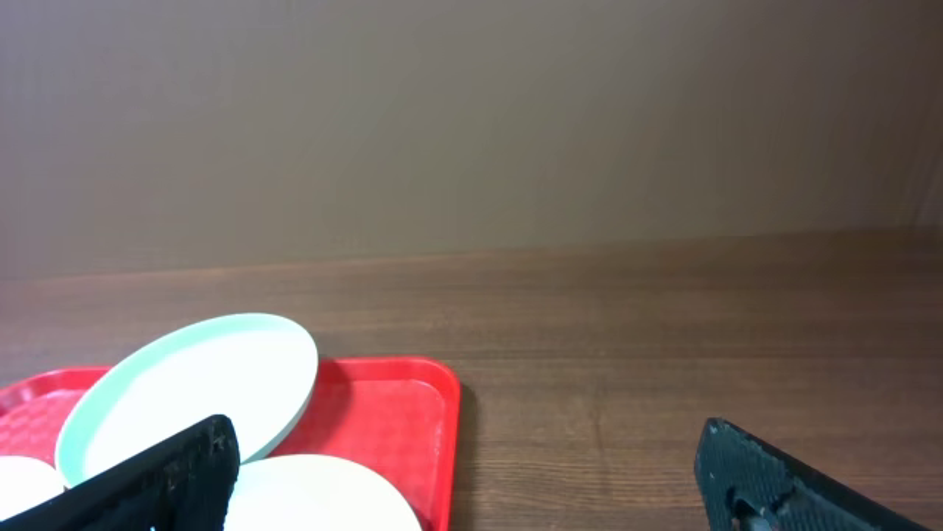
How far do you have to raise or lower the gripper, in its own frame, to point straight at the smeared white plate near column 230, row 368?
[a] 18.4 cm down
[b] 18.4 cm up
[a]
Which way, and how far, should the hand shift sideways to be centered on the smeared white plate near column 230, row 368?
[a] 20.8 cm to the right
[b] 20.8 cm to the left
[b]
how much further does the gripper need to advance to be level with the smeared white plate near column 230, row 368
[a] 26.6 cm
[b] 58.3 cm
[a]
